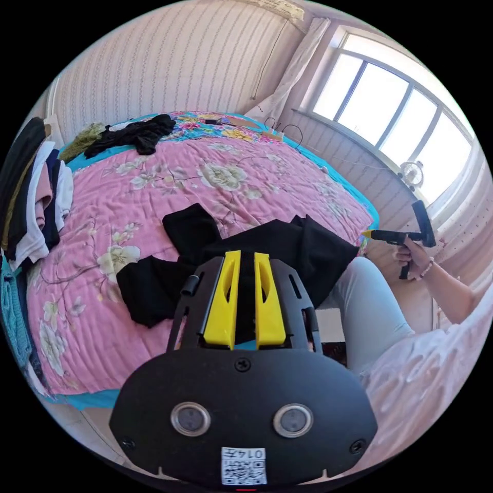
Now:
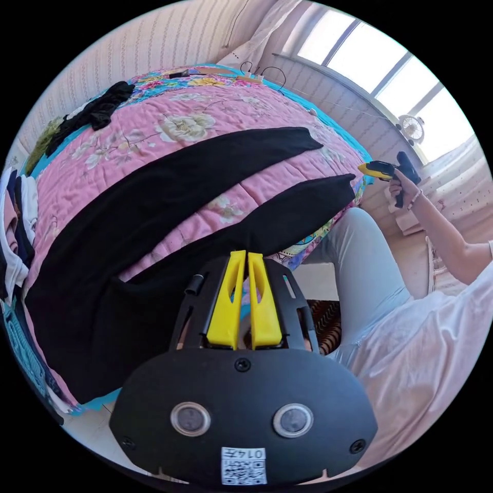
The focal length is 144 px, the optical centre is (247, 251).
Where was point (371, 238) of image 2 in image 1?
[373, 282]
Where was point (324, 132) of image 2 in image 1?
[333, 188]
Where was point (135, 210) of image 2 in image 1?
[179, 238]
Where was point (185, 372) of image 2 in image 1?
on the gripper
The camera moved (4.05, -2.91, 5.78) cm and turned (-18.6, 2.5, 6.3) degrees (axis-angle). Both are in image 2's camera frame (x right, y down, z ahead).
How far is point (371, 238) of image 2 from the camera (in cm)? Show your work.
Same point in image 1: (373, 282)
Lens distortion: too large to triangulate
Depth ≈ 36.4 cm
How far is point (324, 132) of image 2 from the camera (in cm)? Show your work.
Same point in image 1: (333, 188)
Lens distortion: too large to triangulate
Depth ≈ 55.7 cm
